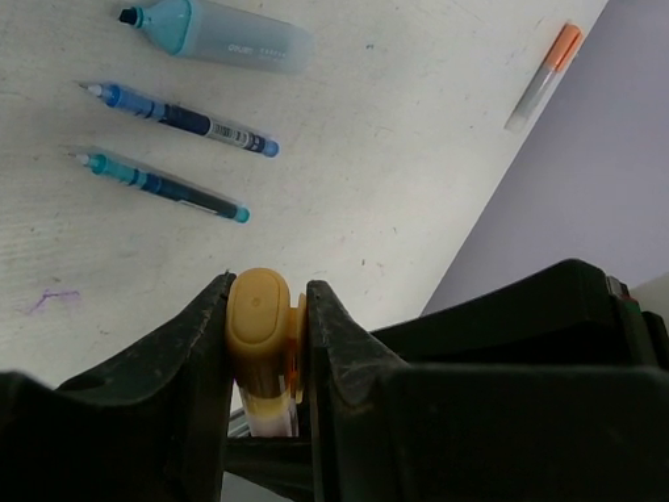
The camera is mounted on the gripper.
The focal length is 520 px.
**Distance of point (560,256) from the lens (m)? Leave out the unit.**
0.706

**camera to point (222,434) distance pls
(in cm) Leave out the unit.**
12.0

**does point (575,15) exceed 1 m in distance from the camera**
nope

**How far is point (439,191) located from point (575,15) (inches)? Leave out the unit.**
8.9

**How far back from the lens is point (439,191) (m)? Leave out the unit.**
0.540

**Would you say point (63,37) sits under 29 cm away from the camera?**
yep

